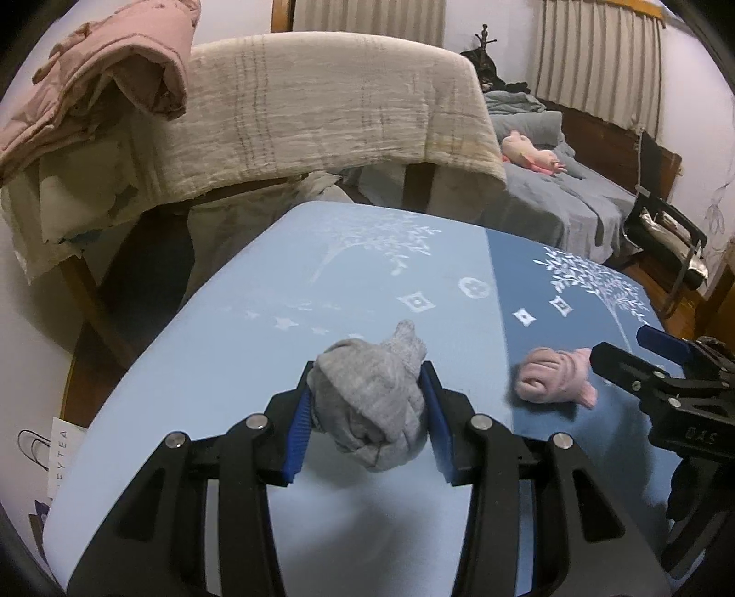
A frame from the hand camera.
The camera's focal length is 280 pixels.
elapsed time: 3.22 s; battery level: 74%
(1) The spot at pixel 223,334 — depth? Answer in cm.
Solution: 20.4
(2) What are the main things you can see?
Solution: Rolled-up grey and pink cloth items, a blue table, a bed, a chair, curtains, another gripper
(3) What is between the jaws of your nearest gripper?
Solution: A balled-up grey cloth item, like a sock
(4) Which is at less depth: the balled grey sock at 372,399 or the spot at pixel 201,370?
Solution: balled grey sock at 372,399
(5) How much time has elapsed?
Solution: 3.22 s
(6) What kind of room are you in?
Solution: It looks like a bedroom, with a bed and curtains in the background.
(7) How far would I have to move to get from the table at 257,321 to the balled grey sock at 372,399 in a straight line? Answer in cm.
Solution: 16.4
